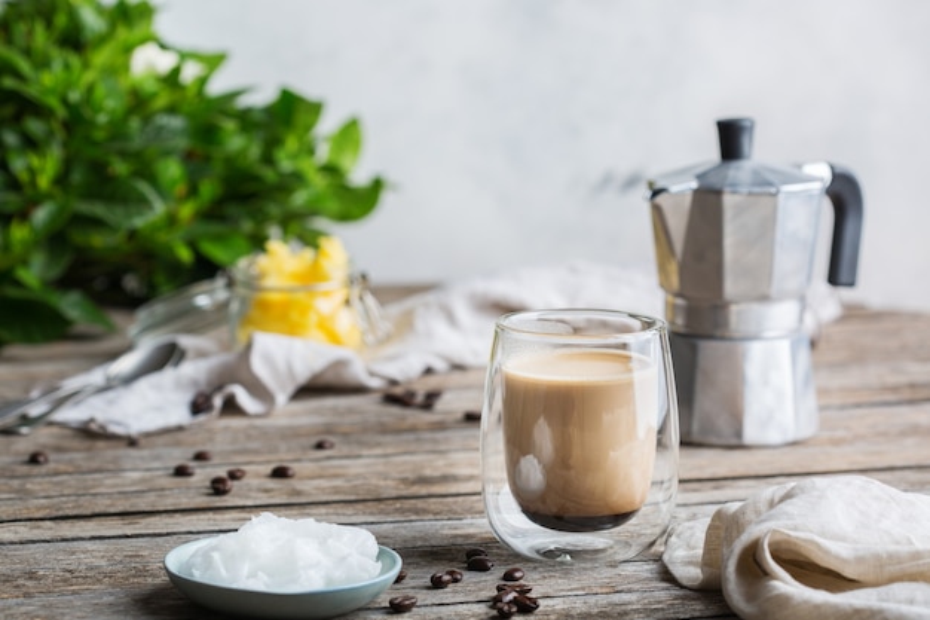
Guess the length of the moka pot at (x=746, y=286). Tell me briefly. 0.159 meters or so.
Find the true width of the moka pot at (x=746, y=286). Tell me briefly. Around 0.096 meters, I'd say.
Do you know how wide the double-walled glass cup at (x=580, y=434) is? Answer in a sentence. My estimate is 0.080 meters.
For this image, determine the depth of the moka pot at (x=746, y=286). Answer in a sentence. The depth is 0.902 meters.
Could you tell me how long the glass jar at (x=265, y=311) is in the real world? Answer in a sentence. It's 0.143 meters long.
